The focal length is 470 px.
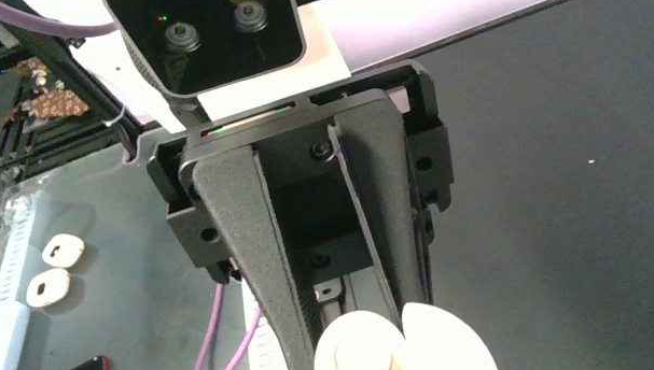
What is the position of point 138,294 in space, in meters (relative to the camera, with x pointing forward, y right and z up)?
(0.615, -0.239, -0.139)

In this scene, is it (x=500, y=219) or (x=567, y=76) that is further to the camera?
(x=567, y=76)

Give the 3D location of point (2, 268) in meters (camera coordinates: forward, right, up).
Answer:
(0.718, -0.476, -0.122)

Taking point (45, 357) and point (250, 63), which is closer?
point (250, 63)

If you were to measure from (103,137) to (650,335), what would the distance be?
0.825 meters

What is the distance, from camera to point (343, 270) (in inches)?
6.99

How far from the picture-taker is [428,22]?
2.461ft

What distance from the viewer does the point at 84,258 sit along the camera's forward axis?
67.8cm

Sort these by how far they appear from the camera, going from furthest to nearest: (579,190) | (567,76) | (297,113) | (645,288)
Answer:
1. (567,76)
2. (579,190)
3. (645,288)
4. (297,113)

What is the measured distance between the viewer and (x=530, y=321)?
44.8cm

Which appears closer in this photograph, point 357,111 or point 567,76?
point 357,111

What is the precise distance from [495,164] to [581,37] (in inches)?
9.69

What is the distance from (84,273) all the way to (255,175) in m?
0.622

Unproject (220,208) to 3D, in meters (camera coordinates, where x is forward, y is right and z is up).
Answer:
(0.136, -0.030, -0.007)

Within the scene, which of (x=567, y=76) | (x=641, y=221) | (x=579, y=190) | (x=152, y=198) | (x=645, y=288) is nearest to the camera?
(x=645, y=288)

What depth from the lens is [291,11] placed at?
11.9 centimetres

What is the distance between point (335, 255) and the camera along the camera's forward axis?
174 millimetres

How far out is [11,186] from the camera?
0.808 metres

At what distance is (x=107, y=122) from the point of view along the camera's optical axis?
0.750 m

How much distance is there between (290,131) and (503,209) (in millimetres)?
434

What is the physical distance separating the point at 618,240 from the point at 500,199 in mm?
127

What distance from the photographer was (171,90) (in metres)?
0.133

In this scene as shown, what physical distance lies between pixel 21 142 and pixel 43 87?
13.1 cm
